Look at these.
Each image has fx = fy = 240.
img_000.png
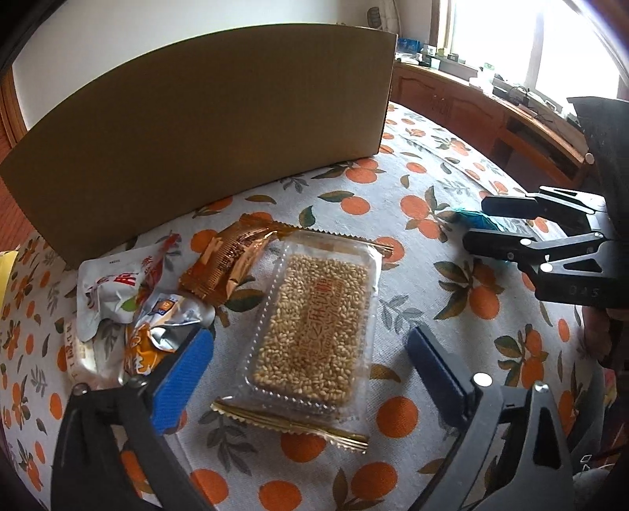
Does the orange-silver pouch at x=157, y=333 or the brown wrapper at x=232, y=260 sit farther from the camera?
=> brown wrapper
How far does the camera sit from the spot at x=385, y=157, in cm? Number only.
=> 21.4
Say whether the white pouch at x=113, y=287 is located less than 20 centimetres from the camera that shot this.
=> Yep
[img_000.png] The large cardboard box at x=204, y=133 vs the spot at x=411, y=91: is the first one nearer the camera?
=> Yep
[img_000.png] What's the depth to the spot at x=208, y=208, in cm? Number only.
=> 16.8
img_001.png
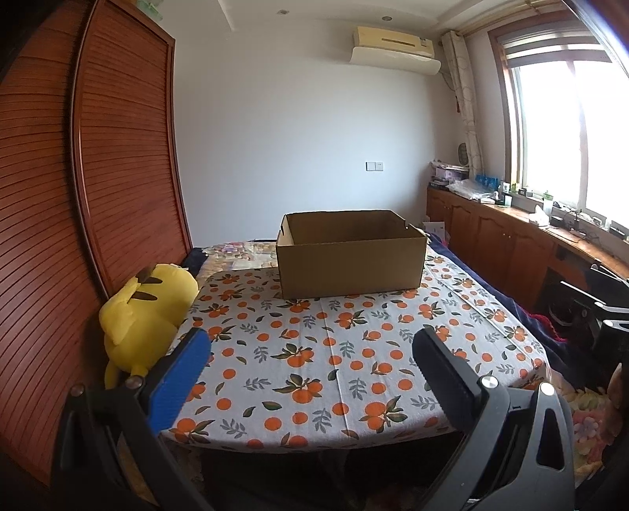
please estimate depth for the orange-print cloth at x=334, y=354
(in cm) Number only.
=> 35.4
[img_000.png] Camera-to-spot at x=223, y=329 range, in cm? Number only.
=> 11.5
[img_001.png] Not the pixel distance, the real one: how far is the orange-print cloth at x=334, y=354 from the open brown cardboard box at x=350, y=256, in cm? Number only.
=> 18.9
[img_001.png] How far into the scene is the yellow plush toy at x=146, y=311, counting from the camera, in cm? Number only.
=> 54.8
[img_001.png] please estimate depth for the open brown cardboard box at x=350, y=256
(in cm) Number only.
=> 45.8
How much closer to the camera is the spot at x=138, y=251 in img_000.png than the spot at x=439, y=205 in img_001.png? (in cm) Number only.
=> 191.3
